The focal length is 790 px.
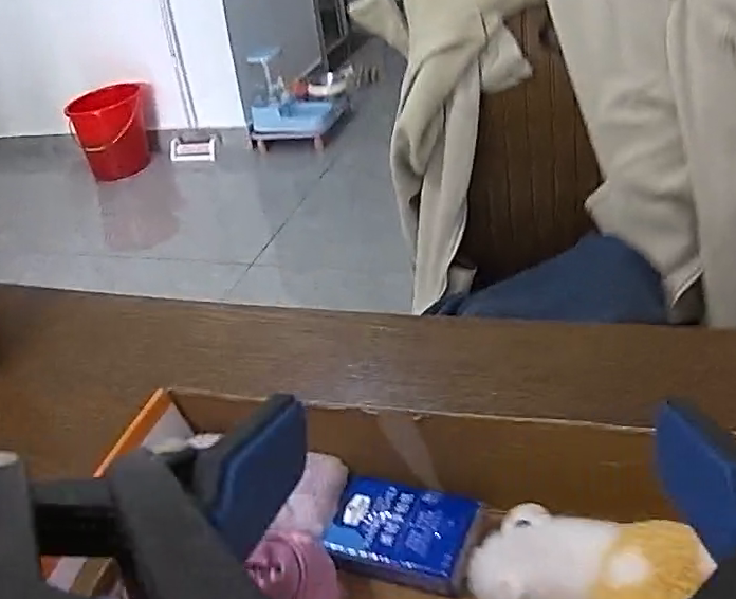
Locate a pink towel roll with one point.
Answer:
(312, 491)

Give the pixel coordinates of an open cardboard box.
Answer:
(141, 421)

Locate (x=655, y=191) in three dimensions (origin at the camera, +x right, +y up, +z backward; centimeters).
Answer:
(35.5, 13.3, -92.6)

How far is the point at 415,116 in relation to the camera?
3.294 ft

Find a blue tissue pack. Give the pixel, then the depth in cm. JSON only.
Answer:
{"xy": [408, 528], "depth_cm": 39.6}

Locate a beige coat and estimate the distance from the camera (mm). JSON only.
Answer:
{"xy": [666, 106], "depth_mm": 897}

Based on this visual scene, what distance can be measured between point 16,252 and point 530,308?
2.16 meters

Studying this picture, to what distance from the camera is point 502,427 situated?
15.62 inches

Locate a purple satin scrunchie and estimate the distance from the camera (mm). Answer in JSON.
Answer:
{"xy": [296, 572], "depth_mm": 357}

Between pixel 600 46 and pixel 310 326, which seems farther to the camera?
pixel 600 46

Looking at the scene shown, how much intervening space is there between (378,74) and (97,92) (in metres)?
1.25

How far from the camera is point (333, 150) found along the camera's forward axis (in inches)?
109.99

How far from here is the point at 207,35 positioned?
106.75 inches

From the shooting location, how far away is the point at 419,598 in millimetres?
388

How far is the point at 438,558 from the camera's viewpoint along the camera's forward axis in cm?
37.9

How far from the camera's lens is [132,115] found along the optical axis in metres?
2.86

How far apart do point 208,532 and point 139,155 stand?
3035mm

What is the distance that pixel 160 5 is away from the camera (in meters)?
2.69

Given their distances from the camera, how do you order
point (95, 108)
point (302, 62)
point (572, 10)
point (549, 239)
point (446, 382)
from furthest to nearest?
point (302, 62)
point (95, 108)
point (549, 239)
point (572, 10)
point (446, 382)

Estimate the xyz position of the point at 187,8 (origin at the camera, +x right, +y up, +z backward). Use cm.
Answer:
(-67.8, 102.7, -266.9)

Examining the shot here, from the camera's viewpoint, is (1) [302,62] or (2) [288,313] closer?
(2) [288,313]

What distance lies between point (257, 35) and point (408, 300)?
147.7 centimetres
